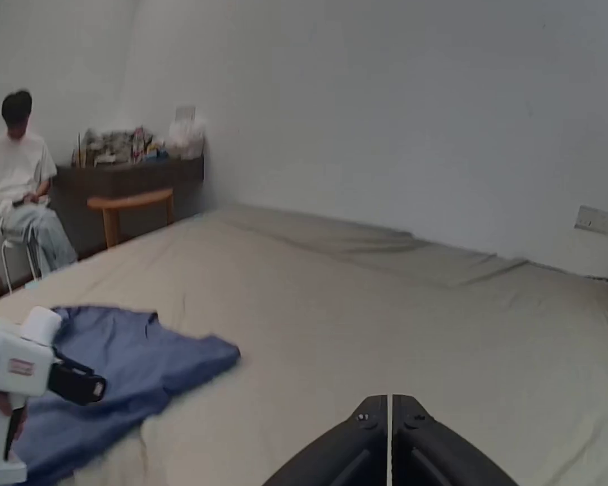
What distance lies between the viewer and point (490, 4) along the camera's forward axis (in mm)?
929

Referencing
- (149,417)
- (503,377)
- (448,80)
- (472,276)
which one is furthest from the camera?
(448,80)

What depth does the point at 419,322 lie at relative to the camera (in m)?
0.714

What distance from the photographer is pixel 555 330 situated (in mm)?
641

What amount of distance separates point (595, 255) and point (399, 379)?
116.7 centimetres

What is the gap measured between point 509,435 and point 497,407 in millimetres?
67

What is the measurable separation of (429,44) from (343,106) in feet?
1.535

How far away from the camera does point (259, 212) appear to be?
1.565m

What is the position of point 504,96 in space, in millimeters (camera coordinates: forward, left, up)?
(1015, -762, 615)

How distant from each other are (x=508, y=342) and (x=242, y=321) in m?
0.627

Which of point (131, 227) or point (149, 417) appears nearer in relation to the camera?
point (149, 417)

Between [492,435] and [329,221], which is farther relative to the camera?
[329,221]

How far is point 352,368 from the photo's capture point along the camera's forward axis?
0.565 meters

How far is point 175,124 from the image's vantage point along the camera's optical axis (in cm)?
175.4

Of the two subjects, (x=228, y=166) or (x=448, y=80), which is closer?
(x=448, y=80)

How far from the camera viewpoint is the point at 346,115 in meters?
1.358

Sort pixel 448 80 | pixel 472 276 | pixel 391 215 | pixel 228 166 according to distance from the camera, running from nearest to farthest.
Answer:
1. pixel 472 276
2. pixel 448 80
3. pixel 391 215
4. pixel 228 166

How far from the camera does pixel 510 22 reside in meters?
0.912

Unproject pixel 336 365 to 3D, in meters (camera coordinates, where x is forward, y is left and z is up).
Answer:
(0.574, -0.054, -0.231)

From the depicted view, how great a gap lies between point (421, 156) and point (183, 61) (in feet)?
5.065

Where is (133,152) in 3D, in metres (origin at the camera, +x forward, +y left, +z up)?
(1.642, 0.986, 0.505)

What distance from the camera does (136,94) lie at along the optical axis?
1996 millimetres

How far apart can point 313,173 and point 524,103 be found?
989mm
